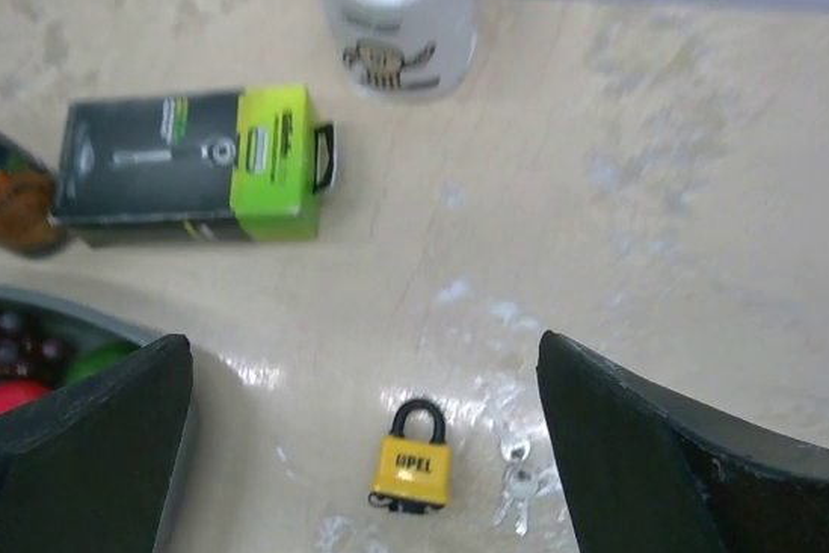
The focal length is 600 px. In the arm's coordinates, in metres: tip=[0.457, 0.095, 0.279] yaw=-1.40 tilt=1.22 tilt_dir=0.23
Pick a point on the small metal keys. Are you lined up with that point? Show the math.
Small metal keys: pixel (518, 484)
Spot straight below the gripper: (423, 433)
Error right in the picture ~ 0.059 m
Error up in the picture ~ -0.032 m
Picture right, in the arm's axes = (cos(yaw), sin(yaw)) = (cos(-1.40), sin(-1.40)) = (0.170, -0.985)
Picture up, in the arm's axes = (-sin(yaw), cos(yaw)) = (0.985, 0.170)
Move = error right * picture right + error up * picture up = 0.059 * (0.170, -0.985) + (-0.032) * (0.985, 0.170) = (-0.021, -0.064) m
Target = tip + move = (0.457, 0.095) + (-0.021, -0.064) = (0.436, 0.031) m
Distance to move = sqrt((-0.021)**2 + (-0.064)**2) = 0.067 m
Lined up (within 0.02 m)? 0.067 >= 0.02, so no
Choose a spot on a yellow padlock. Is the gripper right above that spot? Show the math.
Yellow padlock: pixel (412, 458)
Spot straight below the gripper: (423, 433)
Error right in the picture ~ -0.005 m
Error up in the picture ~ -0.016 m
Picture right, in the arm's axes = (cos(yaw), sin(yaw)) = (cos(-1.40), sin(-1.40)) = (0.170, -0.985)
Picture up, in the arm's axes = (-sin(yaw), cos(yaw)) = (0.985, 0.170)
Move = error right * picture right + error up * picture up = -0.005 * (0.170, -0.985) + (-0.016) * (0.985, 0.170) = (-0.017, 0.002) m
Target = tip + move = (0.457, 0.095) + (-0.017, 0.002) = (0.440, 0.097) m
Distance to move = sqrt((-0.017)**2 + 0.002**2) = 0.017 m
Lined up (within 0.02 m)? 0.017 < 0.02, so yes
